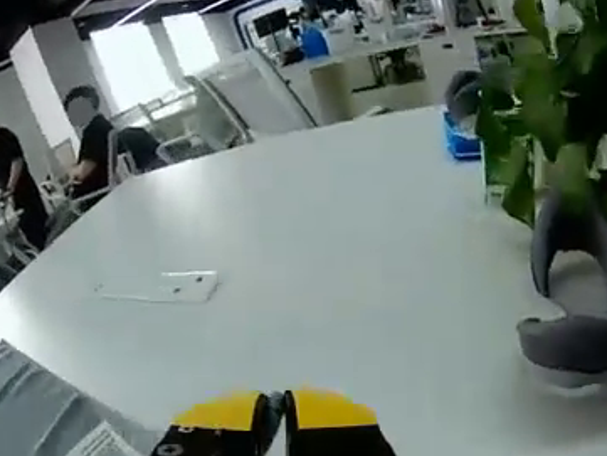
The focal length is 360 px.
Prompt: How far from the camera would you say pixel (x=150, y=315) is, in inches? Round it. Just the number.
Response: 17

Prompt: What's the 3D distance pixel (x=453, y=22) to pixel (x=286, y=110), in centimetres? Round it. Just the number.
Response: 251

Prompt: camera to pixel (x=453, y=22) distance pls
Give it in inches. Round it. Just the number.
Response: 101

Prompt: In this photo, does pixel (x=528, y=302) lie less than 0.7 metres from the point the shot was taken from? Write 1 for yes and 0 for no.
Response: 1

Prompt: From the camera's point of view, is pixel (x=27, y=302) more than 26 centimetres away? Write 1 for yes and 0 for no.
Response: 1

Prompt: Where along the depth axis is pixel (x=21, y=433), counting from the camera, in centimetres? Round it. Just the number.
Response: 27

